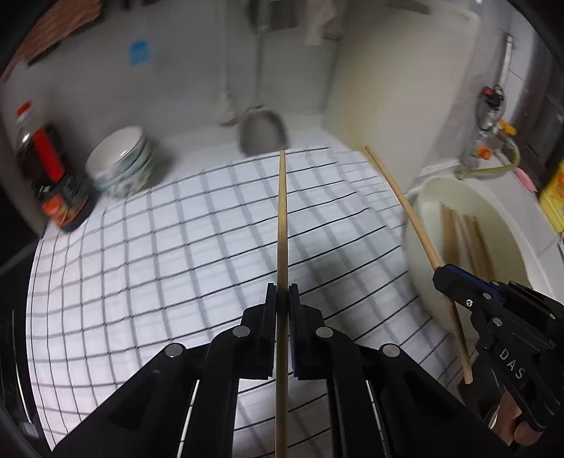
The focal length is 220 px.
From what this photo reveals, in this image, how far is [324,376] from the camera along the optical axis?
0.07 m

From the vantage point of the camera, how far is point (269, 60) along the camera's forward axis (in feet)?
1.03

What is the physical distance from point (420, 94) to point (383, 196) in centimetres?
20.5

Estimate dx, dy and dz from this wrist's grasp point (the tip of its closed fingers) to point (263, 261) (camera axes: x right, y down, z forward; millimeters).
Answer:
(-23, -3, 138)

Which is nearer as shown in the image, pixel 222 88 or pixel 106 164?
pixel 106 164

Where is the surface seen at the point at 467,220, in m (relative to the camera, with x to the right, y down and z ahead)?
(0.376, -0.031, 0.317)

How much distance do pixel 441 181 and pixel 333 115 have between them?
29.1 cm

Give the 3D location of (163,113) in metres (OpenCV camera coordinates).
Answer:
(-0.222, -0.229, 0.315)

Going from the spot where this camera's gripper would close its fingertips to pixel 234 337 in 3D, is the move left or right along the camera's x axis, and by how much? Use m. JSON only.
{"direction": "left", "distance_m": 0.017}

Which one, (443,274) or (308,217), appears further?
(308,217)

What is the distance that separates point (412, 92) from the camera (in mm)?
256

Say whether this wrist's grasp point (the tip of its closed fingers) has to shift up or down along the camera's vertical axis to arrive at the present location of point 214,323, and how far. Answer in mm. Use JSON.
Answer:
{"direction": "down", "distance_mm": 62}

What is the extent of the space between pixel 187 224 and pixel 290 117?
1.117ft

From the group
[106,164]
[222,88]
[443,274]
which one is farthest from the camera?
[222,88]

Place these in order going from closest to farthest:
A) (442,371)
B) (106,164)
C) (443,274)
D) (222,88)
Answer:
(443,274) → (442,371) → (106,164) → (222,88)

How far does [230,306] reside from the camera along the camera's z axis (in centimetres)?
23.0

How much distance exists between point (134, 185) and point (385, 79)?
47.5 centimetres

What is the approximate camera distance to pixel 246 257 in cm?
27.0

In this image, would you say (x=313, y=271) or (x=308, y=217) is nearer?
(x=313, y=271)

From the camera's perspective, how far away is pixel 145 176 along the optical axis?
29.7 cm

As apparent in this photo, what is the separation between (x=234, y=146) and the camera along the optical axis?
421 millimetres

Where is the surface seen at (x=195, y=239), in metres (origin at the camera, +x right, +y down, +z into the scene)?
(-0.118, 0.005, 0.278)

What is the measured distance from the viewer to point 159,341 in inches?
7.60

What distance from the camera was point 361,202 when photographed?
336 millimetres

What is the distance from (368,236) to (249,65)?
37.2cm

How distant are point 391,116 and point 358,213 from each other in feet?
0.67

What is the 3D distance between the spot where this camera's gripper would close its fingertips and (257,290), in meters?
0.12
